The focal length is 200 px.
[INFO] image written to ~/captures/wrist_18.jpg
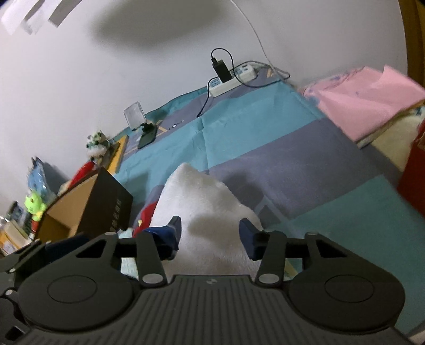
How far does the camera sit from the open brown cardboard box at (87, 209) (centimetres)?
27.0 cm.
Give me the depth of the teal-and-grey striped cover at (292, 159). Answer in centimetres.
29.5 cm.
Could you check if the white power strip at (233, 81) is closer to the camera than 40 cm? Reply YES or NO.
NO.
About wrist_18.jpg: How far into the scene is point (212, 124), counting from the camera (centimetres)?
47.2 cm.
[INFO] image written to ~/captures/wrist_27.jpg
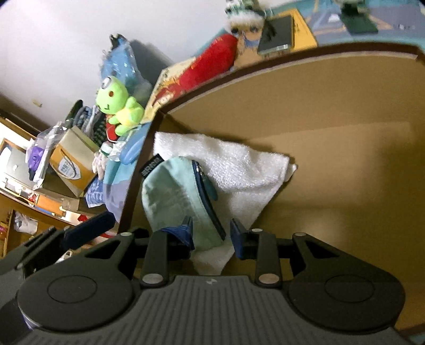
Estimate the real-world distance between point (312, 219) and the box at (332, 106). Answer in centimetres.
12.4 cm.
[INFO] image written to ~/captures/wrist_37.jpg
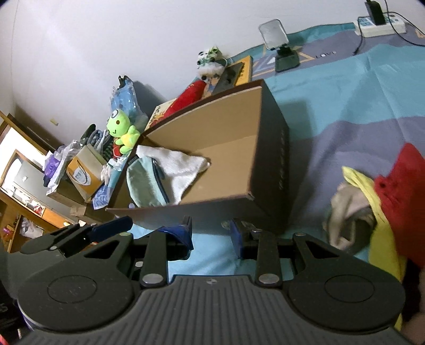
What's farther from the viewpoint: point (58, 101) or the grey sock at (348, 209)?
Point (58, 101).
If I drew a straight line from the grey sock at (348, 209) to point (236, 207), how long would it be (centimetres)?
11.3 cm.
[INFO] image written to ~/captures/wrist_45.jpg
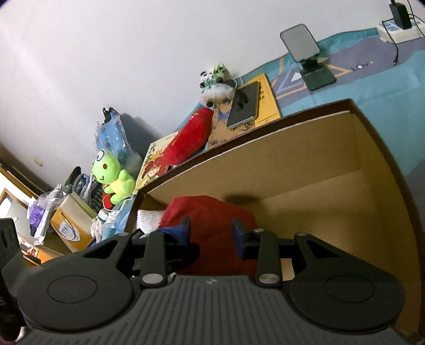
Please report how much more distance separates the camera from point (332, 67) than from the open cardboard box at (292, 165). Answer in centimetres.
12.4 cm.
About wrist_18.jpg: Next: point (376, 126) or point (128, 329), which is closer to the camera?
Point (128, 329).
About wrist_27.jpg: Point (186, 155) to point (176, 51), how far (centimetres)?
54.0 cm.
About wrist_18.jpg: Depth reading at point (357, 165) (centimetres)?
22.8 cm.
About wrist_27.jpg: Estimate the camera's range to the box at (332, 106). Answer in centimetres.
17.9 cm.
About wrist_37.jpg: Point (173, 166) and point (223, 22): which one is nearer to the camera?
Point (173, 166).
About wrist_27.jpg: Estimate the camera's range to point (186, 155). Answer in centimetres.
20.1 cm.
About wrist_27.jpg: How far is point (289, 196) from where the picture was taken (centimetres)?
20.5 cm.
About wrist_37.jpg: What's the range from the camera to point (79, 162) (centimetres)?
74.5 cm.
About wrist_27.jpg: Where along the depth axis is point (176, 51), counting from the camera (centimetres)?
56.6 cm.
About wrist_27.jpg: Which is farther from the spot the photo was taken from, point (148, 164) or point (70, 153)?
Point (70, 153).
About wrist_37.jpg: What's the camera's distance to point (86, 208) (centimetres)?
103.0 cm.
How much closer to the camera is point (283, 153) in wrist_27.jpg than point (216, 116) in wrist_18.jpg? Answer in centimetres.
25.9 cm.
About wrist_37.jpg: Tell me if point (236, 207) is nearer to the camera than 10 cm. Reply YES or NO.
NO.
